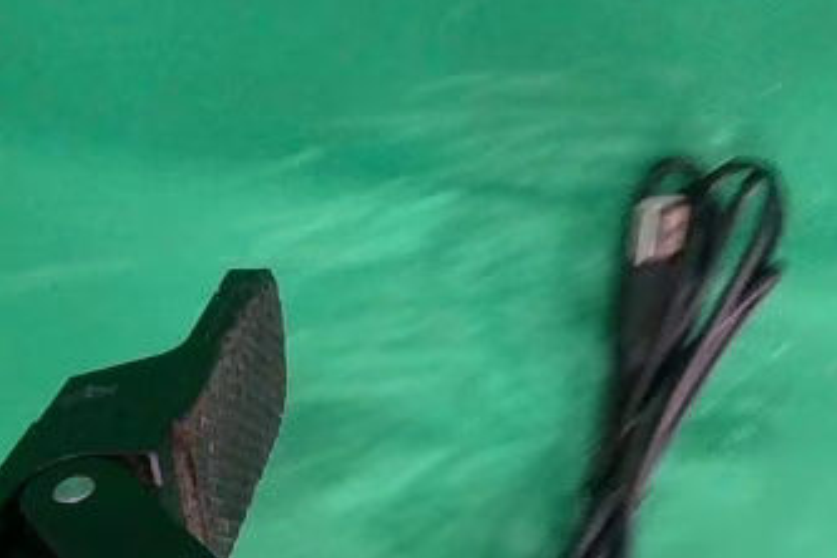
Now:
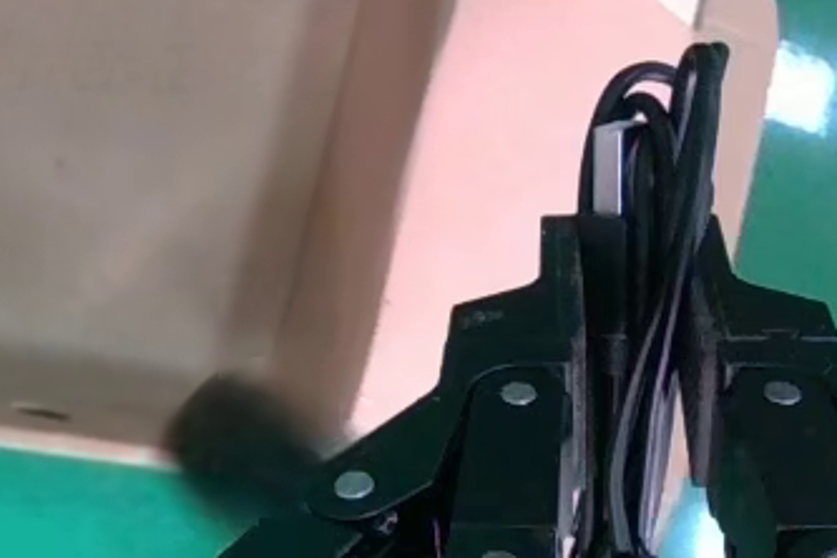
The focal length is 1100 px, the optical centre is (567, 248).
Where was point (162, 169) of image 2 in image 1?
out of view
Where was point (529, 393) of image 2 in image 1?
on the gripper
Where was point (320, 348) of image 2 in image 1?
out of view
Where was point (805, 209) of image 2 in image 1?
out of view
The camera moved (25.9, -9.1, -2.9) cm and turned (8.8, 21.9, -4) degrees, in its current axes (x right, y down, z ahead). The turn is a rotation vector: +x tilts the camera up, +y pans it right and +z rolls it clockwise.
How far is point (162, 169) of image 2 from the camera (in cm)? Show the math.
Match in image 1: out of view, so can't triangulate
Estimated depth ≈ 37.6 cm
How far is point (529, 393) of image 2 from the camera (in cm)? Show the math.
Match in image 1: it moves with the camera, so can't triangulate
Estimated depth ≈ 11.3 cm
